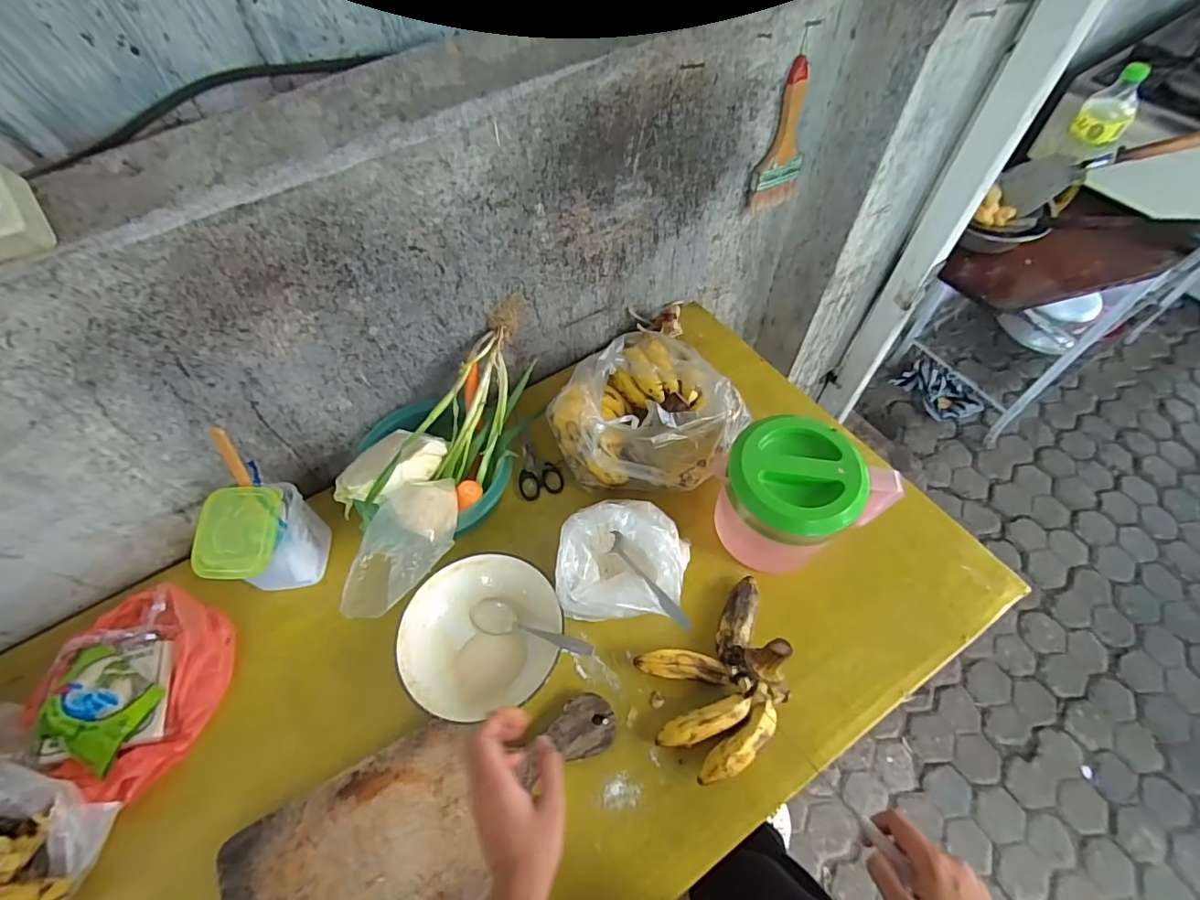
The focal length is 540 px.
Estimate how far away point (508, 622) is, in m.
0.577
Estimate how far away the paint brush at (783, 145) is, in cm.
76.1
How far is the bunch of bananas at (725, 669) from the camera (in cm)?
55.5
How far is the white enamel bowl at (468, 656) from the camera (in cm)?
58.7
